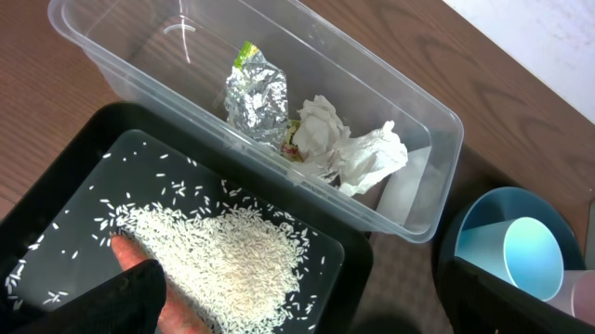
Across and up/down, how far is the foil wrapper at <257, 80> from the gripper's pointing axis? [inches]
To line the gripper up with the foil wrapper at <257, 80> in its own frame, it should move 1.6 in left and 0.8 in up.

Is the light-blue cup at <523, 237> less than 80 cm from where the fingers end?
Yes.

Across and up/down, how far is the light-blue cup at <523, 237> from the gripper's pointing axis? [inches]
The sideways and vertical offset from the gripper's axis to the light-blue cup at <523, 237> is 9.0 in right and 5.0 in down.

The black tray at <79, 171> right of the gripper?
No.

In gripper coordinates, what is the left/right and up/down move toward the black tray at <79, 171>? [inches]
Aligning the claw with the black tray at <79, 171> in the gripper's own frame takes 7.1 in left and 1.5 in down.

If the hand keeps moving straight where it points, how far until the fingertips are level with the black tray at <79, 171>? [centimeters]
Around 14.8 cm forward.

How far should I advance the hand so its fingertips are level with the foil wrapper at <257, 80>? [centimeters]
Something like 22.1 cm.

